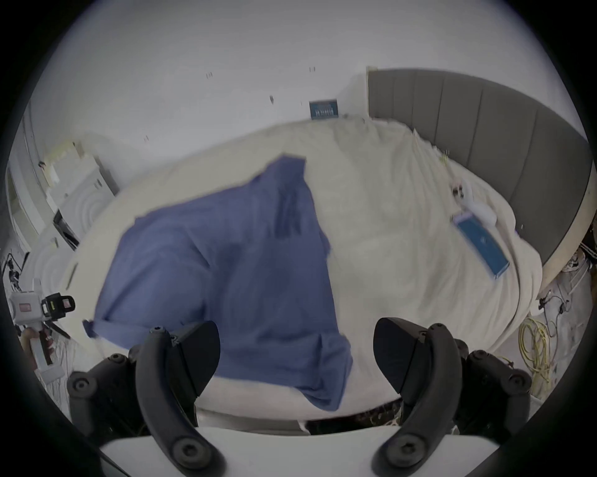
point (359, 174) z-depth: 382 millimetres.
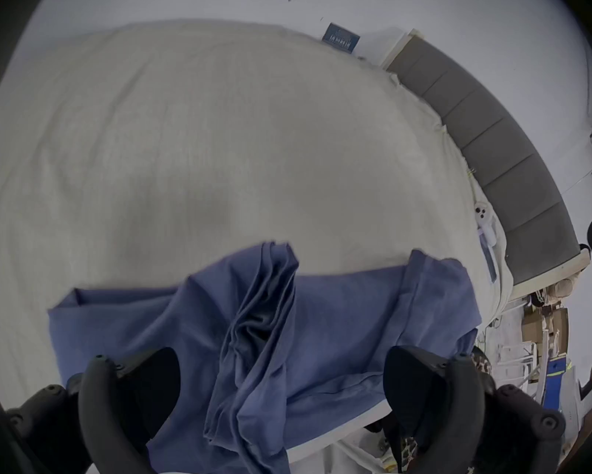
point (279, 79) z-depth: 314 millimetres.
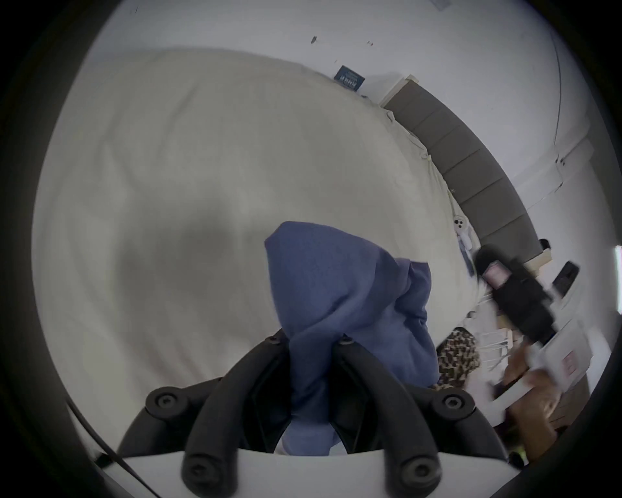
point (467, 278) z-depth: 438 millimetres.
